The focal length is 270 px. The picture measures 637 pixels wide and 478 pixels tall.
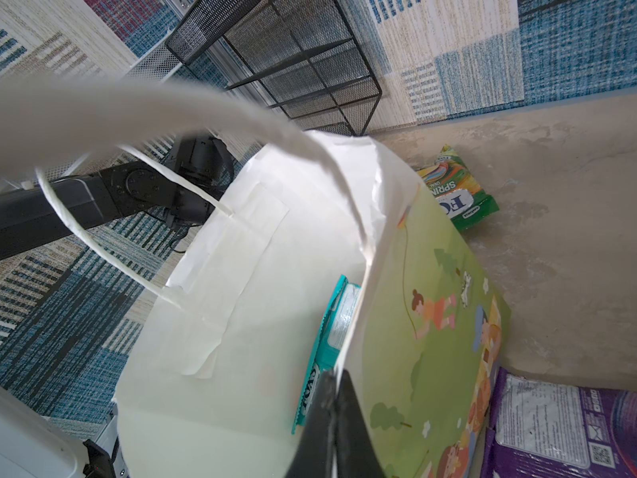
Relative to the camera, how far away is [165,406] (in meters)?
0.194

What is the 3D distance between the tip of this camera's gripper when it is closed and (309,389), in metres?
0.173

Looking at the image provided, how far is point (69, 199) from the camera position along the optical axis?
1.006ft

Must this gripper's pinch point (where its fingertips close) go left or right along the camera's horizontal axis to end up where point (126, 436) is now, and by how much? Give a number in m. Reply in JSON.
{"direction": "left", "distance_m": 0.122}

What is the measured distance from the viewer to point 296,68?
62.4 centimetres

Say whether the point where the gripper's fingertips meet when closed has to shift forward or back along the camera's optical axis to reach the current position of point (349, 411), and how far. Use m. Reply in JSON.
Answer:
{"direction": "back", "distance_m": 0.022}

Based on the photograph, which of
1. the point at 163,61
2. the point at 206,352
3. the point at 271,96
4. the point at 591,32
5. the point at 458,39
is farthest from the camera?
the point at 271,96

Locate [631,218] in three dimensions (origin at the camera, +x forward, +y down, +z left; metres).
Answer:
(0.263, -0.021, -0.330)

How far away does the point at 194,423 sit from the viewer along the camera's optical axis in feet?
0.665

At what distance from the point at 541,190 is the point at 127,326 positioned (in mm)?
854

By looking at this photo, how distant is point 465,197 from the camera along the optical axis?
35.9cm

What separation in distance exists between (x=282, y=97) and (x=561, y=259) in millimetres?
680

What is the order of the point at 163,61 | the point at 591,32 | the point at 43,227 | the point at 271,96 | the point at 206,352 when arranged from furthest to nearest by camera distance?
the point at 271,96
the point at 163,61
the point at 591,32
the point at 43,227
the point at 206,352

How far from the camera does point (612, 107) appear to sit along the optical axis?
0.334 metres

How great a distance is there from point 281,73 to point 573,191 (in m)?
0.621

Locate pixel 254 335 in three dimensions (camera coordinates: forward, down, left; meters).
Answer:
(0.242, 0.080, 0.056)

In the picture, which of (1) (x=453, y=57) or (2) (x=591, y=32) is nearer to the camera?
(2) (x=591, y=32)

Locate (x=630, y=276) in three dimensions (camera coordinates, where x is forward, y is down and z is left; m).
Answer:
(0.240, 0.034, -0.301)

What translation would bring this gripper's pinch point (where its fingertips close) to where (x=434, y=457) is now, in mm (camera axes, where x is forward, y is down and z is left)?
(69, 78, -68)

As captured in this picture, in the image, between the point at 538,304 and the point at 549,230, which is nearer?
the point at 538,304

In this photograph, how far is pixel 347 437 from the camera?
65 mm

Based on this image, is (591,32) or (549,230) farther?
(591,32)

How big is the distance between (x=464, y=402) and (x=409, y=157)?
0.429 meters

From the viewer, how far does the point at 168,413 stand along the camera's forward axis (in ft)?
0.637

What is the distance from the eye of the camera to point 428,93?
1.703 feet

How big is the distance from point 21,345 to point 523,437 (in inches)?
32.21

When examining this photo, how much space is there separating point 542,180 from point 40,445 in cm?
66.8
